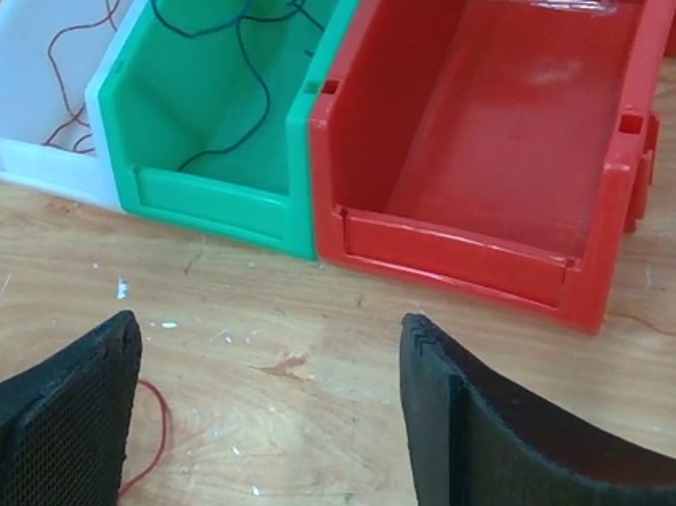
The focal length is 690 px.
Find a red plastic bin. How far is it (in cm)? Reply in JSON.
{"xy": [487, 126], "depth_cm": 33.2}
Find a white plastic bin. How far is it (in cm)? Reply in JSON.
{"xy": [52, 2], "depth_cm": 42.9}
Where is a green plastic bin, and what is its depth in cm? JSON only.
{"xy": [179, 95], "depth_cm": 37.1}
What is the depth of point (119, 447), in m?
0.13
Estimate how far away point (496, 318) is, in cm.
29.4
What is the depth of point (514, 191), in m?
0.31
